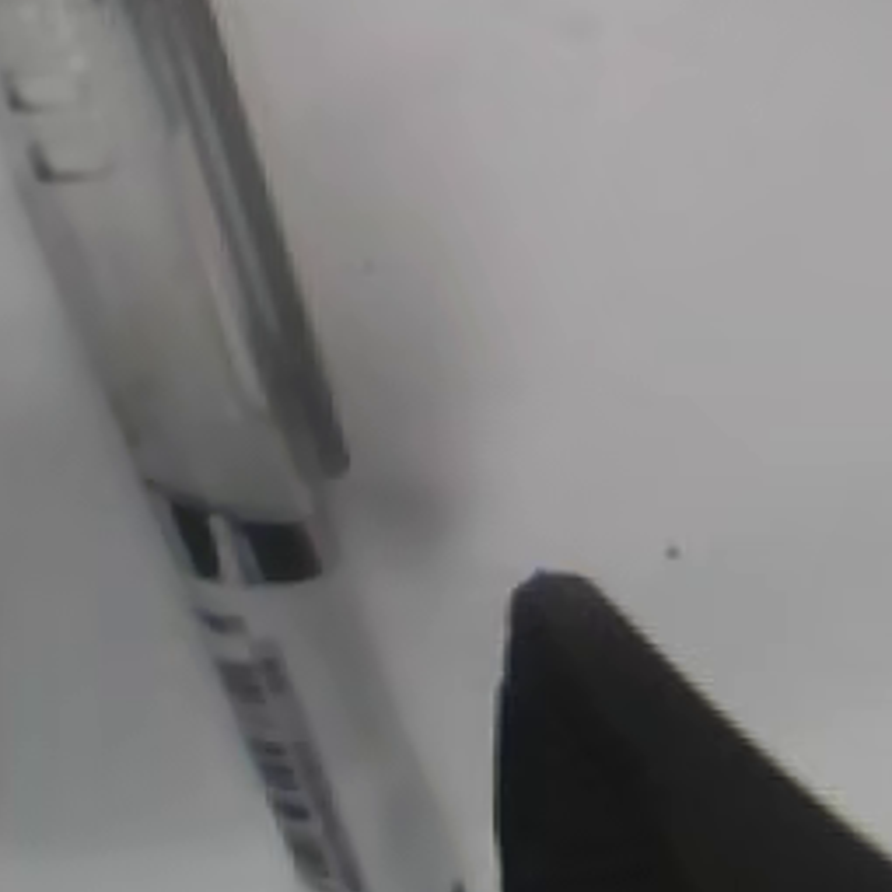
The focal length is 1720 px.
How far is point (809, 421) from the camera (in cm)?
13.1
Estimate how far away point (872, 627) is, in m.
0.14
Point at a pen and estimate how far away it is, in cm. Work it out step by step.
Location: (82, 8)
Opposite edges: (134, 455), (327, 382)
Size in pixels = sqrt((327 - 134)^2 + (455 - 382)^2) = 206 px
True size ≈ 1.4 cm
Depth = focal length * true size / size in pixels = 1720 * 1.4 / 206 = 11.7 cm
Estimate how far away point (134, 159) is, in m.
0.11
